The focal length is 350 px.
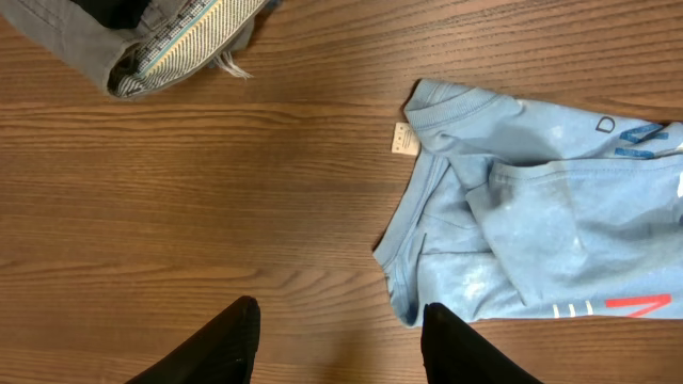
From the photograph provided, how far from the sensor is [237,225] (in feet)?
1.100

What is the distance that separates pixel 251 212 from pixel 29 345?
0.341m

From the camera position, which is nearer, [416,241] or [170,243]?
[416,241]

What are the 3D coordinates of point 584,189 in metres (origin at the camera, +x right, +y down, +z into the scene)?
(0.202, -0.003, 0.288)

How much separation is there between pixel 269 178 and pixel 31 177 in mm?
241

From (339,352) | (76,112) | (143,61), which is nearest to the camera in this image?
(143,61)

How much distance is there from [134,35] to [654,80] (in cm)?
36.2

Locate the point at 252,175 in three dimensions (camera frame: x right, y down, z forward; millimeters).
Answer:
(-83, -16, 317)

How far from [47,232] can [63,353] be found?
0.536 feet

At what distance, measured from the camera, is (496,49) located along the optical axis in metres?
0.266

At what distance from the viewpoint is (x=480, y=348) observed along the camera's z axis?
6.7 cm

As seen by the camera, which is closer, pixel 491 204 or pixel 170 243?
pixel 491 204

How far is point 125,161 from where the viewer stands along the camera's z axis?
324 mm

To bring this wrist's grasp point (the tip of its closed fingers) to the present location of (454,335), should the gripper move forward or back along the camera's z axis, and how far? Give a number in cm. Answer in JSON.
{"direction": "back", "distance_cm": 2.3}

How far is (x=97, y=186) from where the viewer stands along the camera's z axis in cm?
33.5

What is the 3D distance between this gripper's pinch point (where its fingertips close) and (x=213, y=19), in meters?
0.201

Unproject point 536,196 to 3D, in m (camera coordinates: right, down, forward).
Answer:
(0.147, 0.003, 0.263)

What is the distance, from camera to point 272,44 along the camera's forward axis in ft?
0.916

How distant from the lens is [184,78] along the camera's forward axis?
0.219m

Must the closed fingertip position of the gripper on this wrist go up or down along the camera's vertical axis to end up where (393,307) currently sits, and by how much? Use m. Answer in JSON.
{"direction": "down", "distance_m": 0.080}

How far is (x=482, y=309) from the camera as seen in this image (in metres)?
0.330

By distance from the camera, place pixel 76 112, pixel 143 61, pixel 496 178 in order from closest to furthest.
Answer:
1. pixel 143 61
2. pixel 496 178
3. pixel 76 112

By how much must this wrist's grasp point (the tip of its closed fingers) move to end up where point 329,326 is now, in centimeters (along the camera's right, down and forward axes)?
(-1.4, 10.8, 27.0)

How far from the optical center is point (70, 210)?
1.136ft

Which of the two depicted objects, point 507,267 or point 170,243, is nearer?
point 507,267

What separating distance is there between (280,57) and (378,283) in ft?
0.742
